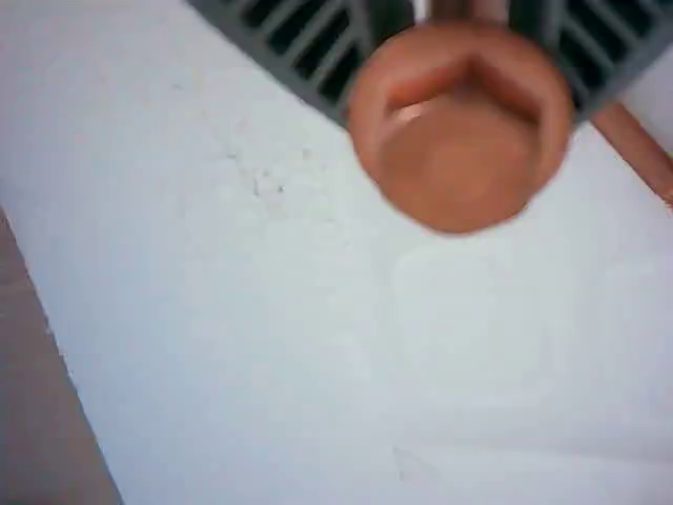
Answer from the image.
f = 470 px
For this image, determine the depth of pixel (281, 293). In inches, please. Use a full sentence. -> Relative to the camera, pixel (281, 293) sits at a depth of 10.0 in.
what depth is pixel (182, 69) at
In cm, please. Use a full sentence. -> Seen from the camera, pixel (182, 69) lies at a depth of 21.4 cm.
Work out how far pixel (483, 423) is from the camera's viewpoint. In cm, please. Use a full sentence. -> Pixel (483, 423) appears at a camera distance of 25.1 cm.
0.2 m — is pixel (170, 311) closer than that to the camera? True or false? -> false
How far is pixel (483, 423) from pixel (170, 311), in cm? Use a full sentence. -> Between pixel (483, 423) and pixel (170, 311), the distance is 18.0 cm.
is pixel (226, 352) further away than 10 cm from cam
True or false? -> true
